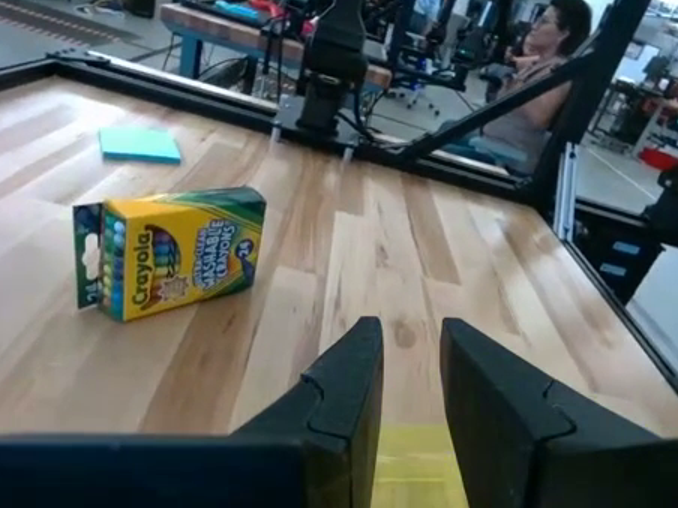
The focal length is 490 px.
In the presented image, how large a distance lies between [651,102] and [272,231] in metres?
5.086

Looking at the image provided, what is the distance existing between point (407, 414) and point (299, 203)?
29.7 cm

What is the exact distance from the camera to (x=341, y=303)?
398mm

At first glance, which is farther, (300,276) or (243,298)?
(300,276)

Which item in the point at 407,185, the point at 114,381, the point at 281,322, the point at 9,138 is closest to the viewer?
the point at 114,381

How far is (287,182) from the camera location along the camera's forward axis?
1.929ft

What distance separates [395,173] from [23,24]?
4386 mm

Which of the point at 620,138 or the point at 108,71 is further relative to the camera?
the point at 620,138

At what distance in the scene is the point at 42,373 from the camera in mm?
273

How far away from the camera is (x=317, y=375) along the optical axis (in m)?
0.076

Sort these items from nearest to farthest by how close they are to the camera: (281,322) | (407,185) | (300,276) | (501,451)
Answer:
1. (501,451)
2. (281,322)
3. (300,276)
4. (407,185)

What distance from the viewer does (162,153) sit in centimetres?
55.5

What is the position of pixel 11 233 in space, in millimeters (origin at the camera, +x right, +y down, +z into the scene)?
(-239, -15, 372)

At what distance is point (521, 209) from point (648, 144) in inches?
183.22

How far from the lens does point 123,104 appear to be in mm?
670

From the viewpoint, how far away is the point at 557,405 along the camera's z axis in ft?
0.211

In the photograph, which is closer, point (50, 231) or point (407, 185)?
point (50, 231)

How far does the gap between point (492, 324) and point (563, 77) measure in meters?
0.429

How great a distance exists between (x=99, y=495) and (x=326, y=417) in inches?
1.24

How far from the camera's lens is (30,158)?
0.476 meters

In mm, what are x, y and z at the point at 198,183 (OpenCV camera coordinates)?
(-146, -74, 522)

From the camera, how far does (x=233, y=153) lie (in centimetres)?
62.0

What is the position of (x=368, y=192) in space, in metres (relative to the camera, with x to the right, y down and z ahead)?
(0.039, -0.079, 0.627)
